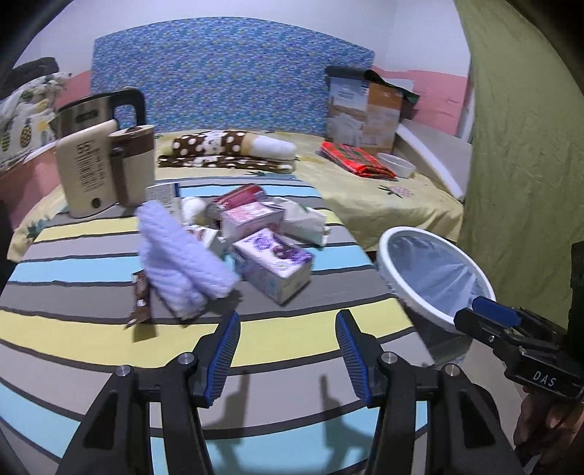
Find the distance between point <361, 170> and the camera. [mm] 832
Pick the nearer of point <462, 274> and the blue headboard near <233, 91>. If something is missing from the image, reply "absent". point <462, 274>
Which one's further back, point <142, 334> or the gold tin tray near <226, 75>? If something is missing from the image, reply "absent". absent
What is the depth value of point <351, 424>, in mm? 131
